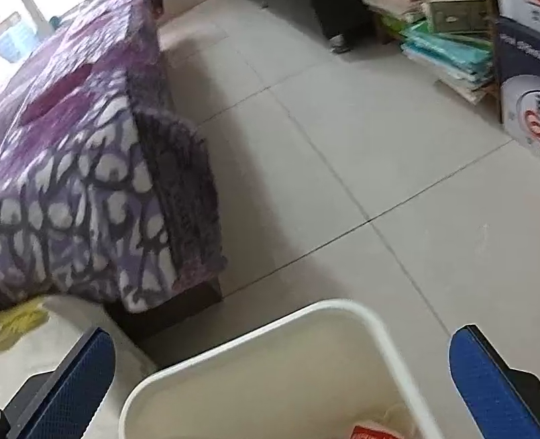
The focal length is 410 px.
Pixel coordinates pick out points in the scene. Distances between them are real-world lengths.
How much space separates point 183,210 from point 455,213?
0.42 metres

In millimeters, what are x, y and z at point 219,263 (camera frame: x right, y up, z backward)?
(-69, -60, -565)

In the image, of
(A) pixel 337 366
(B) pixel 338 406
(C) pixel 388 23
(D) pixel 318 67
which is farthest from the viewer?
(D) pixel 318 67

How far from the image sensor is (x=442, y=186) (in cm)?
65.9

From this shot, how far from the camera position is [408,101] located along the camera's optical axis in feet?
2.75

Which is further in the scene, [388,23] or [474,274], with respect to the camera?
[388,23]

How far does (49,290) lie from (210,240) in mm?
237

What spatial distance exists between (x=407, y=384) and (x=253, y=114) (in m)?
0.89

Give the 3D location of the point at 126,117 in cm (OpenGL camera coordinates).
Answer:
(-18.1, 12.8, -48.8)

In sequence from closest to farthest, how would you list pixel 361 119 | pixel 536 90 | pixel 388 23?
pixel 536 90 → pixel 361 119 → pixel 388 23

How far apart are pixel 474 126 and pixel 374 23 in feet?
1.52

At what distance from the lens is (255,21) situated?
1534 millimetres

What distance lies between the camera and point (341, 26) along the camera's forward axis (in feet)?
3.30

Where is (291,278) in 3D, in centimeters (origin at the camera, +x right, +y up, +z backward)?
(3.4, -9.5, -66.1)

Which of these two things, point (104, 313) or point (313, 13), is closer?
point (104, 313)

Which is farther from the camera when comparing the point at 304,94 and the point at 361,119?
the point at 304,94

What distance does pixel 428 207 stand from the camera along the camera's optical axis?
2.120ft

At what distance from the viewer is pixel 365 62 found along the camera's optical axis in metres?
1.01

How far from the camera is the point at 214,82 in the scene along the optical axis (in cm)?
126.5

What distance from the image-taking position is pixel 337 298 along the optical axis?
1.981ft

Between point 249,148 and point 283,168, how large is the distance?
134mm

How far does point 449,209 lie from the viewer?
62.4 cm

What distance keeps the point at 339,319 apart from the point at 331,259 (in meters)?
0.36
